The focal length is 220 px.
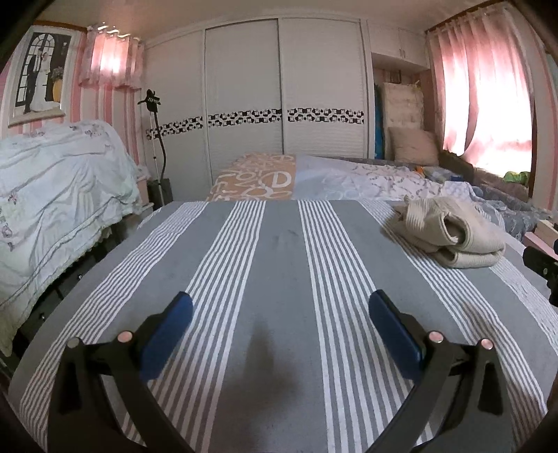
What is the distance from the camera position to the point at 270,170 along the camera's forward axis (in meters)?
1.514

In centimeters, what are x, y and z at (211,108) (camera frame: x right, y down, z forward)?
(-83.5, -148.2, 224.1)

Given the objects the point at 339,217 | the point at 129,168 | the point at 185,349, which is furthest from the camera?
the point at 129,168

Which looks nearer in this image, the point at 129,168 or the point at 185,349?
the point at 185,349

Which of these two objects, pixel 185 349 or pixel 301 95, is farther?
pixel 301 95

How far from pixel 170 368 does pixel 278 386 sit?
0.357ft

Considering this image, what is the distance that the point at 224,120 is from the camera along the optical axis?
2.312 metres

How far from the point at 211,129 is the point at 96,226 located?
178.8 cm

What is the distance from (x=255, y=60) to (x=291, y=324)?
2771mm

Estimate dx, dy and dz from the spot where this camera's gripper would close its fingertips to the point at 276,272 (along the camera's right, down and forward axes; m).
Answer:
(-0.004, 0.031, 0.190)

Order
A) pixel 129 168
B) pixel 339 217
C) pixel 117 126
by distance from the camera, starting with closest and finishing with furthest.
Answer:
pixel 339 217 < pixel 129 168 < pixel 117 126

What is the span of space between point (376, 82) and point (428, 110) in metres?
0.804

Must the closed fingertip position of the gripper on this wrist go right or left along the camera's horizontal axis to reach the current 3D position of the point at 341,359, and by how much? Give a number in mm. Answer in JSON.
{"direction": "right", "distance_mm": 61}

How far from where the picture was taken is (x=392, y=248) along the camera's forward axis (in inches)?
14.14

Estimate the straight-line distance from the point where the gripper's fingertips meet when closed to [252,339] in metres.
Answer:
0.117

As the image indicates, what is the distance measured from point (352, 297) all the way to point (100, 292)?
1.282 ft

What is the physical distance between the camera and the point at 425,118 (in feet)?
6.710

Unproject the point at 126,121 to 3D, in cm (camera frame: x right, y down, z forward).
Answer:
(-202.6, -143.0, 204.9)

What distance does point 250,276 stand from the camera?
311 millimetres

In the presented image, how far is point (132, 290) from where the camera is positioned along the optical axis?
10.56 inches

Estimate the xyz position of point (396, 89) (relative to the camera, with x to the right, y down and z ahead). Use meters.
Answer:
(1.499, -1.785, 2.009)

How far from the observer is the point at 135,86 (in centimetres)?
189.8

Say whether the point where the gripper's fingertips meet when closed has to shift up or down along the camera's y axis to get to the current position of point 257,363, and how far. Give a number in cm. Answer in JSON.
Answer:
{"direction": "down", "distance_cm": 9.6}

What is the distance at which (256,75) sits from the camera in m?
2.061

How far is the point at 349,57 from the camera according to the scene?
1.856m

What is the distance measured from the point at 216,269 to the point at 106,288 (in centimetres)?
20.3

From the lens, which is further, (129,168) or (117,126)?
(117,126)
